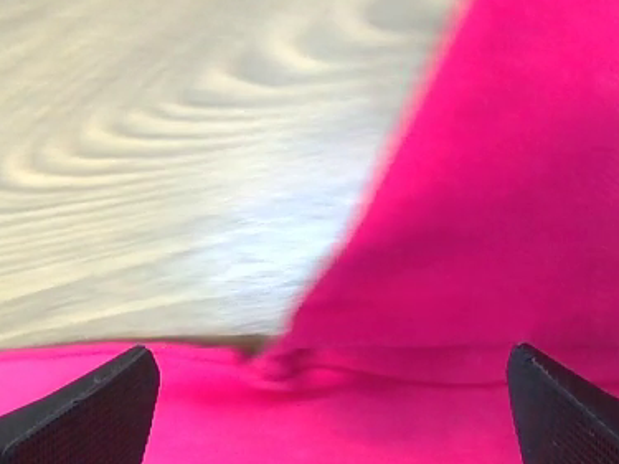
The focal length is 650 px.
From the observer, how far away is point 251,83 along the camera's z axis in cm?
18.3

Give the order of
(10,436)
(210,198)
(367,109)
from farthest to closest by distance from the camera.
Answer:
(210,198) > (367,109) > (10,436)

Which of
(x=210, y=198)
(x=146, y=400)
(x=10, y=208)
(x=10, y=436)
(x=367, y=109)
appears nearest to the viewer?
(x=10, y=436)

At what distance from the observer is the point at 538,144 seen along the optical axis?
15.3 cm

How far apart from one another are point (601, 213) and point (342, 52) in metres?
0.076

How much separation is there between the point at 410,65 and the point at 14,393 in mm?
191

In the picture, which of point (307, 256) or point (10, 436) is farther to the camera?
point (307, 256)

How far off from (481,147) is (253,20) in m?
0.071

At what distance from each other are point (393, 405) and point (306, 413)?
0.029 metres

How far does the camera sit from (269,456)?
0.662ft

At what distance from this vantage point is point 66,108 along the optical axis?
21.3cm

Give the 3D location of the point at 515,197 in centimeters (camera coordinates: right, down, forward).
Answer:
(5.1, -0.8, 15.7)

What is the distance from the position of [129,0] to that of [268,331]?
10.4 cm

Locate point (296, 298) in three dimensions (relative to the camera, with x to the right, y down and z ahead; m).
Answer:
(-0.004, 0.019, 0.188)

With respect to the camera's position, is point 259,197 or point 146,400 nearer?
point 146,400

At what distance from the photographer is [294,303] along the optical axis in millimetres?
189

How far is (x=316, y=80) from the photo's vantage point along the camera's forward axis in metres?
0.175

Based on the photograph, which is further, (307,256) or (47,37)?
(47,37)

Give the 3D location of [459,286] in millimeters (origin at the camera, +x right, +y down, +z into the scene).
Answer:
(39, 14, 167)

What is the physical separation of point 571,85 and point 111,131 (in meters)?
0.135

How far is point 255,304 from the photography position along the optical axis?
19.5 cm

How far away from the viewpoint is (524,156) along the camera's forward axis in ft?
0.506

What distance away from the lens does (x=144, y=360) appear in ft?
0.472
